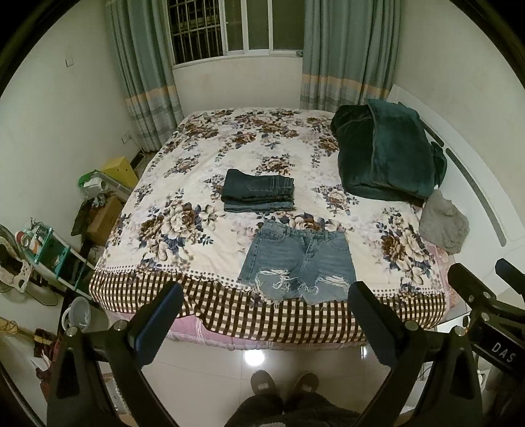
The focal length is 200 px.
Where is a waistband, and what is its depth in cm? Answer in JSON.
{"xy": [278, 227], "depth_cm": 91.5}
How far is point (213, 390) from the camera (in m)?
0.86
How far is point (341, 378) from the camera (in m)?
0.87
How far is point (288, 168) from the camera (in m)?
1.17
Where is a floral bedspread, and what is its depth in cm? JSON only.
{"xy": [174, 226], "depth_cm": 91.9}
